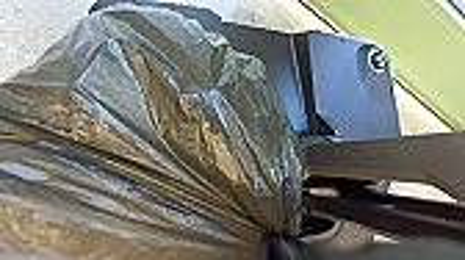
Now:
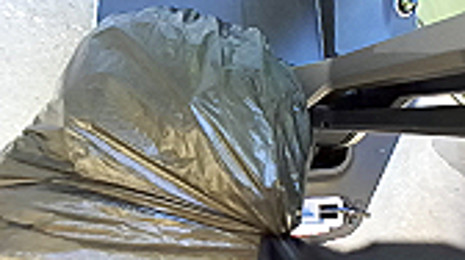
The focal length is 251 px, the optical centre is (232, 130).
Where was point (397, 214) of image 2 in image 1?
hidden
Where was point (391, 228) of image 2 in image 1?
hidden
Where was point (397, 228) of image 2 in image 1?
hidden
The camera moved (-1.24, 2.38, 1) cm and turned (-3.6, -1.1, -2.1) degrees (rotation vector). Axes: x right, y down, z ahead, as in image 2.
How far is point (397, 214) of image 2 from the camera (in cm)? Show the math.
In image 1: hidden, so can't triangulate
Estimated depth: about 114.3 cm
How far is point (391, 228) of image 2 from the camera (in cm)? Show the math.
In image 1: hidden, so can't triangulate
Estimated depth: about 113.4 cm
